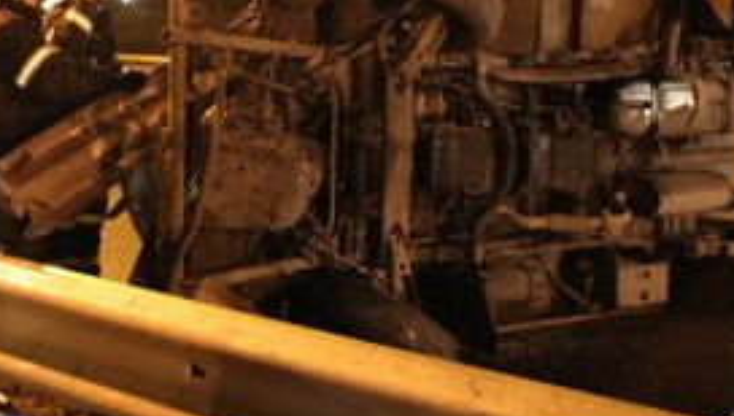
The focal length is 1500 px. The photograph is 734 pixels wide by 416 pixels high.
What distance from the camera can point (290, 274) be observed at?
6.47 meters

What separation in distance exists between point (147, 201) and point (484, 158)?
1772 mm

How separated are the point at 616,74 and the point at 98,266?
9.53 ft

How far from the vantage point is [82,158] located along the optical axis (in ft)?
19.4

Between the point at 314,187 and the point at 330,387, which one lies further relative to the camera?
the point at 314,187

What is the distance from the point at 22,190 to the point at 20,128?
633 millimetres

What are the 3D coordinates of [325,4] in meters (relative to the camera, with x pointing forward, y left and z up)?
(6.70, 0.19, 0.92)

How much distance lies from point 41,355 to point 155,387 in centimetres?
46

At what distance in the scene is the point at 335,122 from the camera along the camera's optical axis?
6.71 m

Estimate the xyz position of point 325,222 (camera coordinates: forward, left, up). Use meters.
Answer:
(6.77, 0.19, -0.07)

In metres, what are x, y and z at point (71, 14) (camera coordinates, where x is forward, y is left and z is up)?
(6.75, 1.34, 0.88)

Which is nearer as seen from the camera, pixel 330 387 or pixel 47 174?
pixel 330 387

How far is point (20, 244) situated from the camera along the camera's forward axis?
6.12 m

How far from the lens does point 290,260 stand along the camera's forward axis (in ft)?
21.3

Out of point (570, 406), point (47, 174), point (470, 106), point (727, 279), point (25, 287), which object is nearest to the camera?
point (570, 406)

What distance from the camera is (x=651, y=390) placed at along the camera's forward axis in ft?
23.3

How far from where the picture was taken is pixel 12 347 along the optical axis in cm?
401

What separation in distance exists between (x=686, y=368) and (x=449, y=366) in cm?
467

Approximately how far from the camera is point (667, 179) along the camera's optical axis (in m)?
8.04

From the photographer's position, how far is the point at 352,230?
692 cm

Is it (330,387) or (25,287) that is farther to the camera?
(25,287)

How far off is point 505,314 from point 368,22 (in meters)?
1.76

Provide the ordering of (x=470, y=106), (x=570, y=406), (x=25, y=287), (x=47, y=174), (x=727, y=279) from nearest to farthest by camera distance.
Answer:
(x=570, y=406)
(x=25, y=287)
(x=47, y=174)
(x=470, y=106)
(x=727, y=279)
